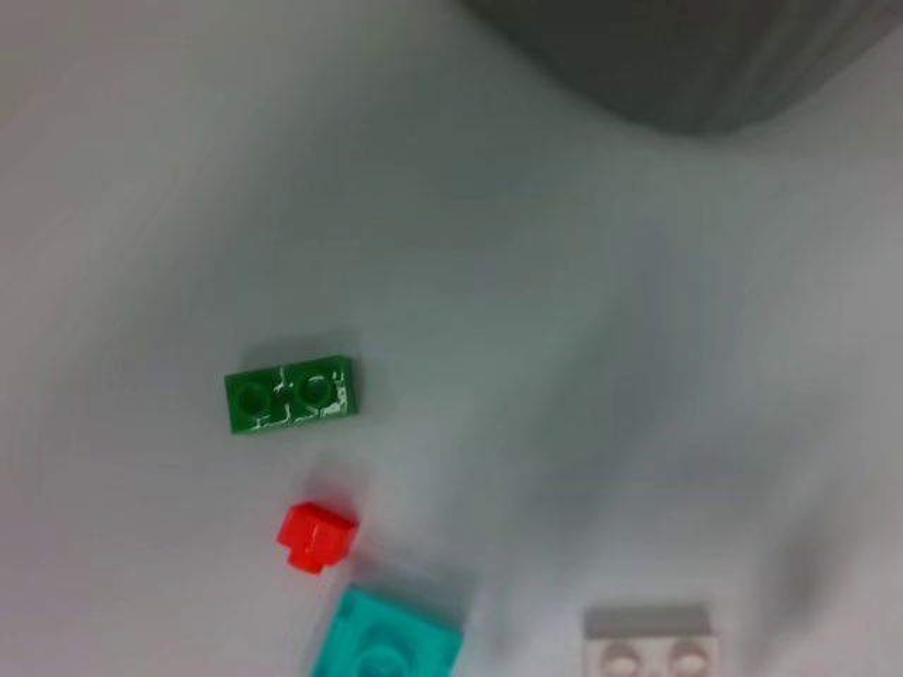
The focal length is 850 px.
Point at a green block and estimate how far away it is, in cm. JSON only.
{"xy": [289, 397], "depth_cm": 21.7}
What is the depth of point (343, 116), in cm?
23.2
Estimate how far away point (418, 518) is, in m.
0.220
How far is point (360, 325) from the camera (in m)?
0.226
